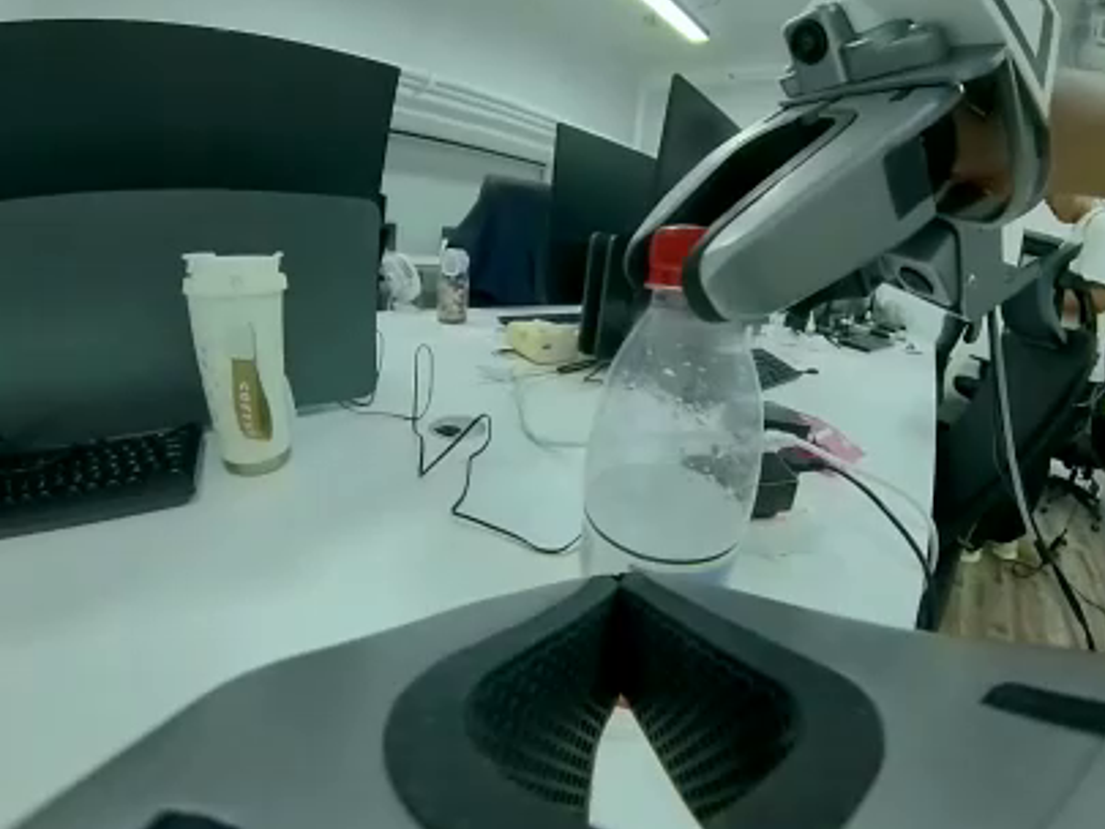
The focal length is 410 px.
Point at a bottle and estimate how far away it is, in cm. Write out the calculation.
Location: (675, 440)
Edge pixels: (601, 394), (762, 401)
Span in pixels = sqrt((762 - 601)^2 + (401 - 394)^2) = 161 px
Physical span ≈ 5.2 cm
Depth = focal length * physical span / span in pixels = 410 * 5.2 / 161 = 13.2 cm
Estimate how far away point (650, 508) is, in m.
0.128
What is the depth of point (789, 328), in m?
1.622
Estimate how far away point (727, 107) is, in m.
3.448
